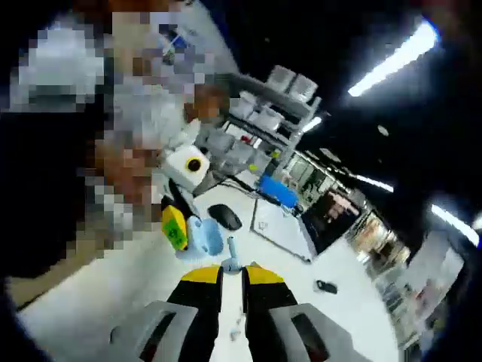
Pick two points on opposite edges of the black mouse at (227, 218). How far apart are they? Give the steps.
Real span ≈ 9.1 cm
Endpoints: (213, 206), (239, 228)
Span in the image = √((239 − 213)² + (228 − 206)²) = 34 px
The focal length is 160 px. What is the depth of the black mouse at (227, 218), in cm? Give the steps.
Depth = focal length × real span ÷ span in the image = 160 × 9.1 ÷ 34 = 42.8 cm
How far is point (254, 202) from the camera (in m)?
0.71
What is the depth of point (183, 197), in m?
0.24
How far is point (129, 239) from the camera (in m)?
0.21
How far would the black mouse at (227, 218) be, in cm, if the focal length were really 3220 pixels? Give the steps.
Depth = focal length × real span ÷ span in the image = 3220 × 9.1 ÷ 34 = 861.8 cm
